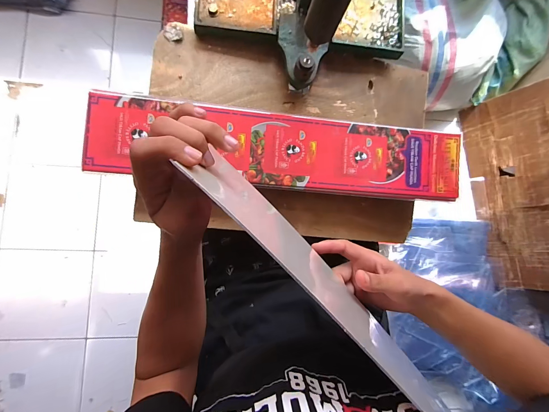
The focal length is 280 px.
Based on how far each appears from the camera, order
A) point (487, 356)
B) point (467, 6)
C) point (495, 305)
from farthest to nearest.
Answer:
point (495, 305)
point (467, 6)
point (487, 356)

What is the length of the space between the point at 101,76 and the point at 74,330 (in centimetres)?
107.3

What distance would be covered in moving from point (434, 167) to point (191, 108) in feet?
1.348

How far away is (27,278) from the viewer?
3.588 ft

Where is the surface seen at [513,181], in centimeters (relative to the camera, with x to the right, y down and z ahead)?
(103.4, -10.4, 120.3)

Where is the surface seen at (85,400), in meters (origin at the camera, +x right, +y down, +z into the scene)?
(-0.757, 0.778, 1.117)

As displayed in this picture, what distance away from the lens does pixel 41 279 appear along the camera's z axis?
1.096 meters

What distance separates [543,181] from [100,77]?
6.286 feet

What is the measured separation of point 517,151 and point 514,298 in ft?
2.170

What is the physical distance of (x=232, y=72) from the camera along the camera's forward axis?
46.7 cm

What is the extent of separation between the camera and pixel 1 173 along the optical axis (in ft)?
3.634

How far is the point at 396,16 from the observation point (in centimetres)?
49.7

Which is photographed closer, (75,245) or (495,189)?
(75,245)

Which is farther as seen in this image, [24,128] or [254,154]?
[24,128]

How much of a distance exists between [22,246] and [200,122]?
4.260ft

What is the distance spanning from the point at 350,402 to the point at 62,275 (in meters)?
1.221

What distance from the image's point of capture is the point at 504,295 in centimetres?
122.6

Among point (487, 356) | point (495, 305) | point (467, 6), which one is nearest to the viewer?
point (487, 356)

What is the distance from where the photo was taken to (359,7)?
0.494m

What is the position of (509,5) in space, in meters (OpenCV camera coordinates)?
(1.034, -0.879, 1.223)

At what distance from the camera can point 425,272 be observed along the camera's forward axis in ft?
4.031

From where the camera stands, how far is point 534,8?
1.183 metres

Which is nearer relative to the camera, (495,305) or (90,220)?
(90,220)
